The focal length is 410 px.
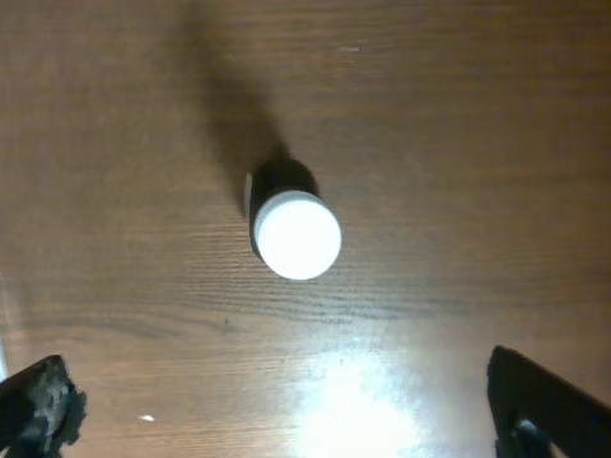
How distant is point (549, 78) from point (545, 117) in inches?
0.94

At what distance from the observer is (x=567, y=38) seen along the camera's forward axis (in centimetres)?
27.0

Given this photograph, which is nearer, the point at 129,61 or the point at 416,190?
the point at 129,61

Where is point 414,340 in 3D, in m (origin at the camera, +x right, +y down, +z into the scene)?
(0.074, 0.077, 0.293)

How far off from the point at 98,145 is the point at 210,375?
16.4cm

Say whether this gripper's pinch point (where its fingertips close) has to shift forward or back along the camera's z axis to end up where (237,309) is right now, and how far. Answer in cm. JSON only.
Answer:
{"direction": "forward", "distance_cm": 17.3}

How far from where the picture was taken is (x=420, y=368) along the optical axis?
29.9 cm

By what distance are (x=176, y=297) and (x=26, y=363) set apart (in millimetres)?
108

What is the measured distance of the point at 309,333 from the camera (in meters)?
0.279

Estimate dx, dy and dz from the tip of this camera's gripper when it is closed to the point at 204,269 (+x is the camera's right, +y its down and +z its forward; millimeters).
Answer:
(-54, -9, 163)

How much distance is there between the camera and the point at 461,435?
316 millimetres

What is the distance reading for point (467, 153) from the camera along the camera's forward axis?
10.76 inches

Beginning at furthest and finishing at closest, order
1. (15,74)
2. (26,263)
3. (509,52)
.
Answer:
1. (509,52)
2. (26,263)
3. (15,74)

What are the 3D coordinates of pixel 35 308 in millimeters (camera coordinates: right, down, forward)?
(-171, 50, 244)

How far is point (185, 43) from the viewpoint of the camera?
23.0 cm

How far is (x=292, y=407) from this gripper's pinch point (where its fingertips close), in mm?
214

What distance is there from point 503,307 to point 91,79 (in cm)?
30.4

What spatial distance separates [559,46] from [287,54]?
0.558 ft

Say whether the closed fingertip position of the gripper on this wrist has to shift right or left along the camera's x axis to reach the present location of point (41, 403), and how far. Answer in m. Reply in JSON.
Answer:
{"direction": "left", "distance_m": 0.044}

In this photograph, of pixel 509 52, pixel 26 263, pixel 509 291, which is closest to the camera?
pixel 26 263

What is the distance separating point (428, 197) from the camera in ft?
0.900

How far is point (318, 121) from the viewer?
0.828 feet

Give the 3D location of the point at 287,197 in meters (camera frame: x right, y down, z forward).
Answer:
(-0.007, -0.011, 0.150)

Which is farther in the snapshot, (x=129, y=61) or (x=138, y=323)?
(x=138, y=323)

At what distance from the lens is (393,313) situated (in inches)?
11.28

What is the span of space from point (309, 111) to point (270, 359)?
0.163 meters
